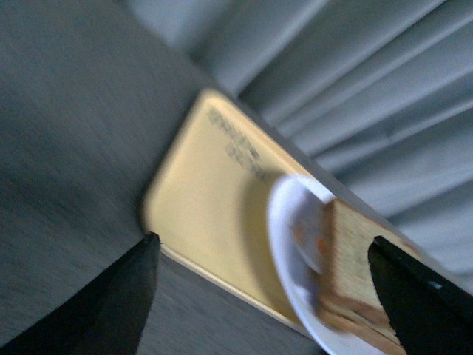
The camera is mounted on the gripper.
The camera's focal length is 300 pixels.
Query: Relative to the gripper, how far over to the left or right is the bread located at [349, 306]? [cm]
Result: 9.6 cm right
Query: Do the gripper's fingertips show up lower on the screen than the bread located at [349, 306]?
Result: no
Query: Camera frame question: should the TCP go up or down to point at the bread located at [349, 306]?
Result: down
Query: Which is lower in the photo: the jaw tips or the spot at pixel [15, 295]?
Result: the spot at pixel [15, 295]
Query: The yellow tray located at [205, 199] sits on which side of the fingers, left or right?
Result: left
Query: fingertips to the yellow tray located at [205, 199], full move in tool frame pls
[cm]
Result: 3.9 cm left, 9.6 cm down, 17.3 cm forward
